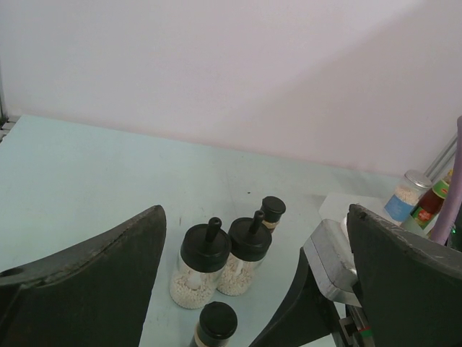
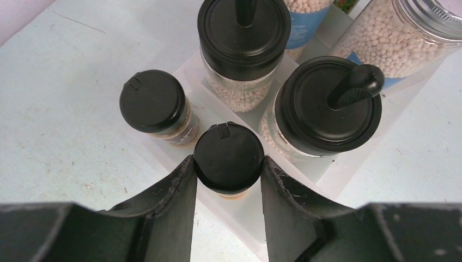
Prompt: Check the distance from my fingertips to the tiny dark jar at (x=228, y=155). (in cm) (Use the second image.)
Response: 1.8 centimeters.

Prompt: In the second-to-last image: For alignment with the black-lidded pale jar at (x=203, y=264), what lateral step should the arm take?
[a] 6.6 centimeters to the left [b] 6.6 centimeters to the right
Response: [a] 6.6 centimeters to the left

